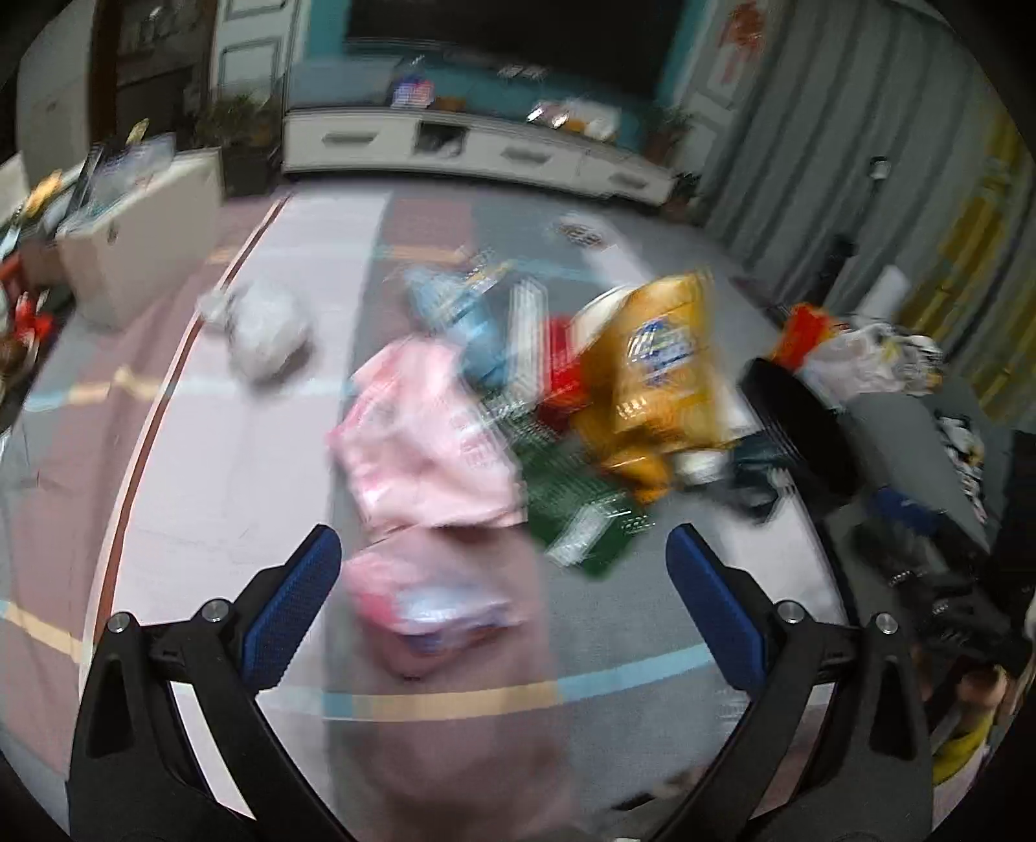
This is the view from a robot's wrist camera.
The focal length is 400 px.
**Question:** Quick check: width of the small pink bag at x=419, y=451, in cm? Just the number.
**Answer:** 9

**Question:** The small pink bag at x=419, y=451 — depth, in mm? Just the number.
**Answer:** 209

